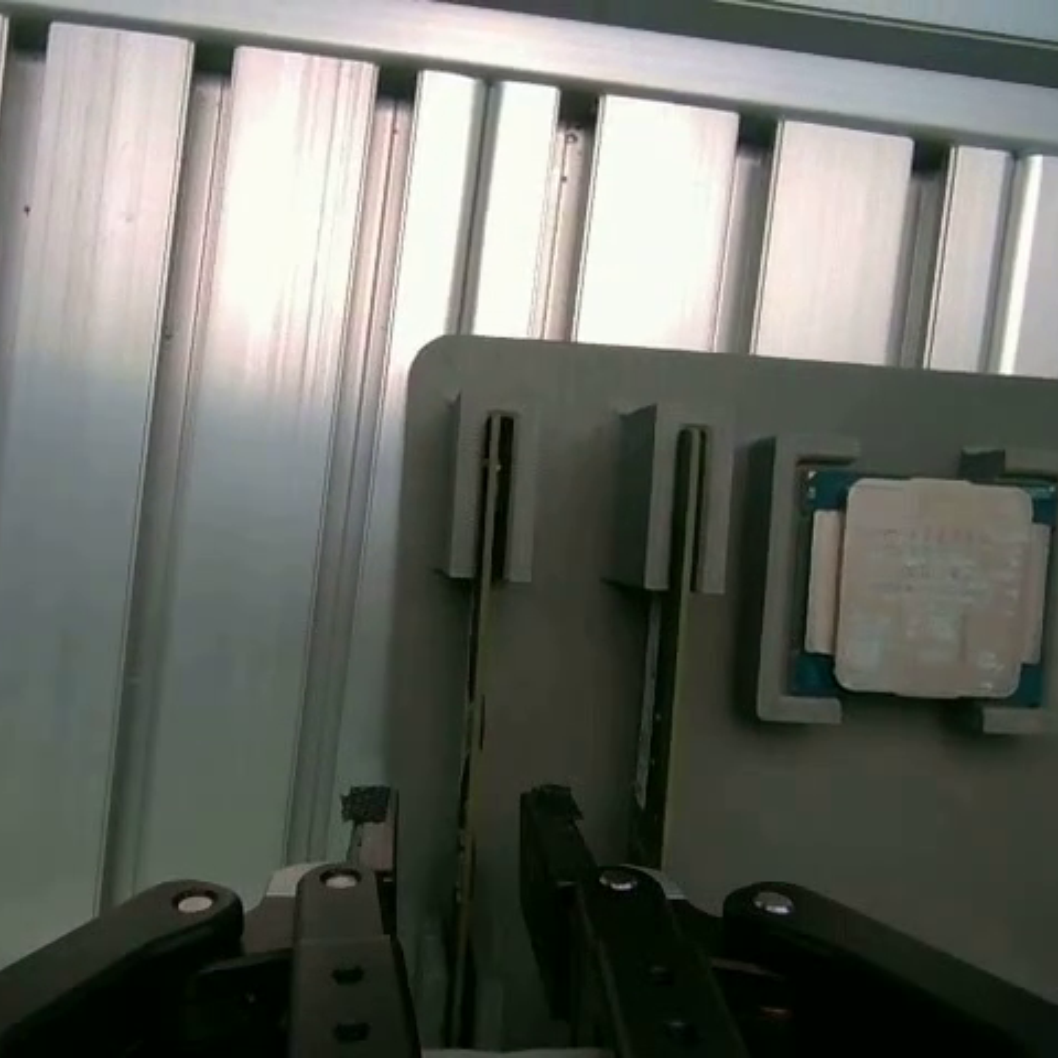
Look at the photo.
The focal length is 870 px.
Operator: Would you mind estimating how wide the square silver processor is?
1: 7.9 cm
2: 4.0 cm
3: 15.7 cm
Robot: 2
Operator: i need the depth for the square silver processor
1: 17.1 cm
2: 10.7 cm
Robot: 1
